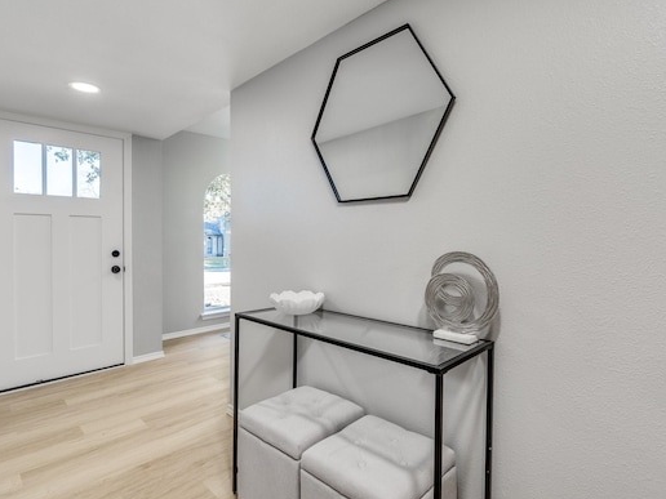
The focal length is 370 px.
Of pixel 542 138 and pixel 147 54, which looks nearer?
pixel 542 138

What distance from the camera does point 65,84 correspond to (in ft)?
7.55

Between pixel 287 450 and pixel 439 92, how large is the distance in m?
1.45

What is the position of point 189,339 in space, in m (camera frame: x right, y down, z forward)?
(-1.65, 1.03, 4.26)

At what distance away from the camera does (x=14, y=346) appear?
290 centimetres

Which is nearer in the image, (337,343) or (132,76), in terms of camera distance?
(337,343)

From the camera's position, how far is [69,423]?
240 cm

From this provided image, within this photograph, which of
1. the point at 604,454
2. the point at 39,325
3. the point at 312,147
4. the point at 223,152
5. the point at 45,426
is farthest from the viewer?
the point at 223,152

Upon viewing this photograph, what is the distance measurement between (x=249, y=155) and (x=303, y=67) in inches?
25.7

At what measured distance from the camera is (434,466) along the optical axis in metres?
1.12

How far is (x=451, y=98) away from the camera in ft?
4.36

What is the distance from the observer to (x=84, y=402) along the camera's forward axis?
8.84ft

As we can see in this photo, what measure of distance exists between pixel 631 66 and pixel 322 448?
1506mm

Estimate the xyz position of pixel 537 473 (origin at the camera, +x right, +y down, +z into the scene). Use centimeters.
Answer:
(65, 71, 117)

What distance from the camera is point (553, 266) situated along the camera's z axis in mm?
1127

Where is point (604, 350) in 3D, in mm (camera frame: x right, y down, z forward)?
(768, 283, 1038)

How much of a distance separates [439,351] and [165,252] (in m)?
3.74

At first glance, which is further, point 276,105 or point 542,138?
point 276,105

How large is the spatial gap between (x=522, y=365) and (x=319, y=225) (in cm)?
110

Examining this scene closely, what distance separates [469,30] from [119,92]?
7.34 feet

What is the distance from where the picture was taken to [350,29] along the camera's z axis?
1.69 m

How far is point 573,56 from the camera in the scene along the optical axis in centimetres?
108

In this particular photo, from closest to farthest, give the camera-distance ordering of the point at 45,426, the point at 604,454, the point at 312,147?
the point at 604,454
the point at 312,147
the point at 45,426
